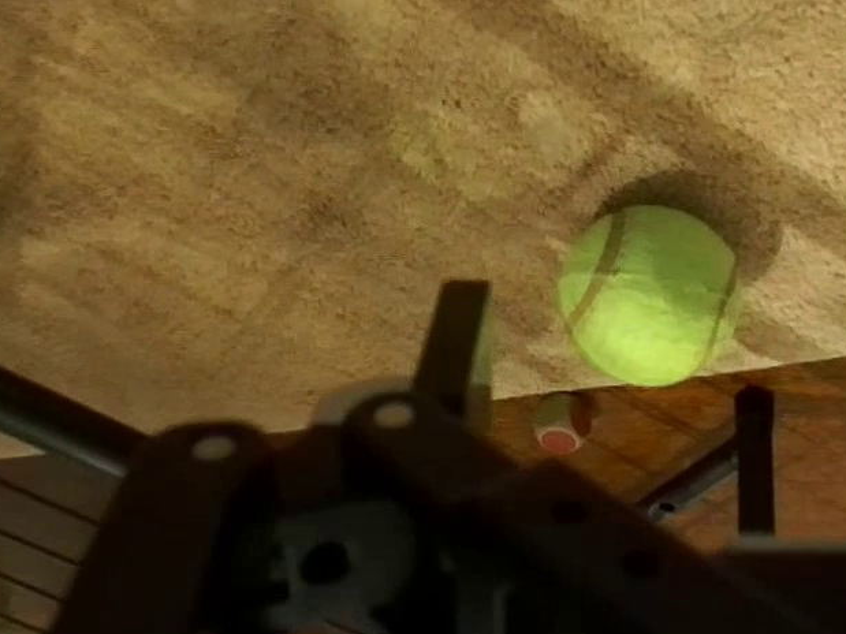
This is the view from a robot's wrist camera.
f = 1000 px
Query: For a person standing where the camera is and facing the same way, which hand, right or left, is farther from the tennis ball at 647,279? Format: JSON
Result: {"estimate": "left"}
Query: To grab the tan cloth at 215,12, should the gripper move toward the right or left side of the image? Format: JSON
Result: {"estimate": "left"}
